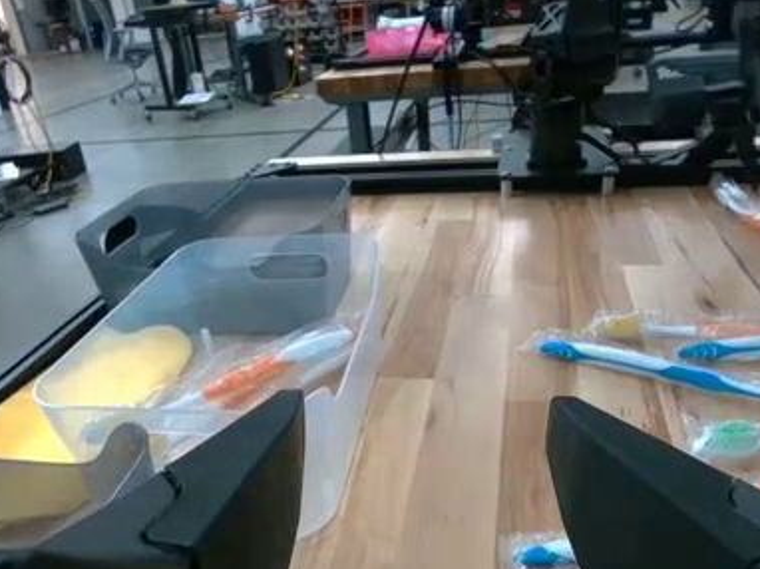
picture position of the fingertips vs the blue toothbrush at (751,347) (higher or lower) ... lower
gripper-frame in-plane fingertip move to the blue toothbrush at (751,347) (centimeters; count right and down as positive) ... [22.1, 9.3]
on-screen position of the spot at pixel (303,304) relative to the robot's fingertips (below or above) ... above
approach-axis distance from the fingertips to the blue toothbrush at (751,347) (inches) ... 10.6
